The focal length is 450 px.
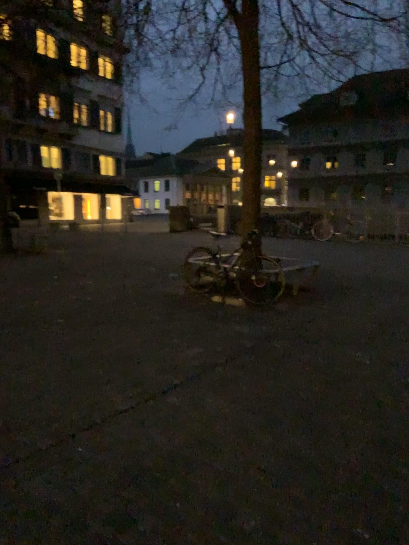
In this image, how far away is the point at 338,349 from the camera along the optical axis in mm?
4211

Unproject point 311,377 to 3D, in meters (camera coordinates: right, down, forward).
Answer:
(0.84, 0.86, 3.56)

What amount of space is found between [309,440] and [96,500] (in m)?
1.22

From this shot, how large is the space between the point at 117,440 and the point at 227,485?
28.2 inches

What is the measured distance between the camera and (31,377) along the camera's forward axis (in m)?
3.43

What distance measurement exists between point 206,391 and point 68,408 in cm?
95

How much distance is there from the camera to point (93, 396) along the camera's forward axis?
3.11m

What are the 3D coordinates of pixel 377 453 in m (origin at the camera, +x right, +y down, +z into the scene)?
(0.95, 1.02, 2.49)

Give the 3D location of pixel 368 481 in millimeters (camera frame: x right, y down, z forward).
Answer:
(809, 1053, 2229)

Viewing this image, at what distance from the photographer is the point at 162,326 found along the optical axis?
4.88 m

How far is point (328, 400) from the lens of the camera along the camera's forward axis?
314cm

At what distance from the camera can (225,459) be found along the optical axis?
2.38 meters

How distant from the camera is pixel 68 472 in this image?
223 cm

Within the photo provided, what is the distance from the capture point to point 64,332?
15.1 feet

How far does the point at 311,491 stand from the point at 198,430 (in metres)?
0.78

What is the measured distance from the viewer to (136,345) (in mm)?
4254

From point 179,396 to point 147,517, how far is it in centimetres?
126
